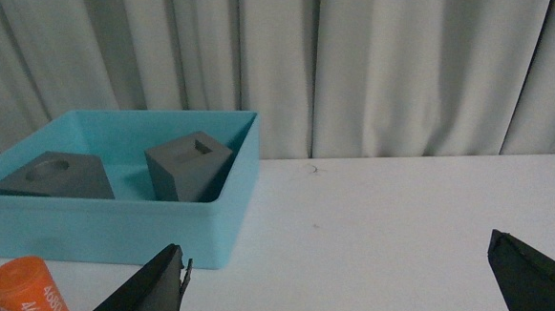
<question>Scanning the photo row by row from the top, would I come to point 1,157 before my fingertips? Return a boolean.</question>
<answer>True</answer>
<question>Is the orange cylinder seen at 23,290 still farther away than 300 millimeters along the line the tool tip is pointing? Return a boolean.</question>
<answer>False</answer>
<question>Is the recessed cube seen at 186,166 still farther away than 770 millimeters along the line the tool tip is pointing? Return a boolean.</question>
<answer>False</answer>
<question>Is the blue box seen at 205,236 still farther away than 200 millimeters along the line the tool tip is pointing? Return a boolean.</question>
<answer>True</answer>
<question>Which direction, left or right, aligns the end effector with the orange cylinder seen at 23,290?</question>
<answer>left</answer>
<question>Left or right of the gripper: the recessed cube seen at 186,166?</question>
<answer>left</answer>
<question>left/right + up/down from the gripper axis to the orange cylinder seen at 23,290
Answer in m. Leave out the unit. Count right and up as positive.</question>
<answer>[-0.240, -0.191]</answer>
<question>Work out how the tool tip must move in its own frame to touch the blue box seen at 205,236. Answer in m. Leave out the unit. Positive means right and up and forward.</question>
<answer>[-0.099, -0.204, 0.238]</answer>
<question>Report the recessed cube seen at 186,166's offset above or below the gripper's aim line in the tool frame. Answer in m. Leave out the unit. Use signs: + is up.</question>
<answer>-0.177</answer>
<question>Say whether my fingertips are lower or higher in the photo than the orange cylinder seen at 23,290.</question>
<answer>Higher</answer>
